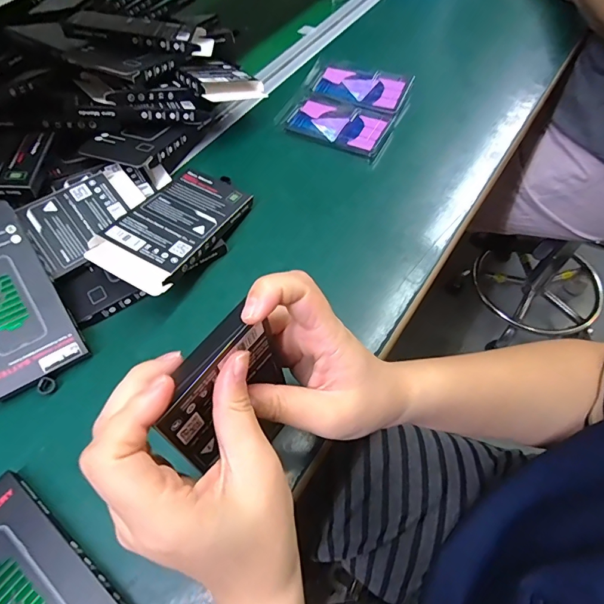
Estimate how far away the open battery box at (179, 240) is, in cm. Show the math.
Edge pixels: (116, 276), (225, 181)
Actual size ≈ 13.5 cm
Apparent size = √((225 - 116)² + (276 - 181)²) = 145 px
Focal length ≈ 410 px
Depth = focal length · actual size / apparent size = 410 · 13.5 / 145 = 38.2 cm
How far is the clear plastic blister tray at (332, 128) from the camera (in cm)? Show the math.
Edge pixels: (294, 108), (387, 140)
Actual size ≈ 11.7 cm
Apparent size = √((387 - 294)² + (140 - 108)²) = 98 px
Depth = focal length · actual size / apparent size = 410 · 11.7 / 98 = 48.9 cm
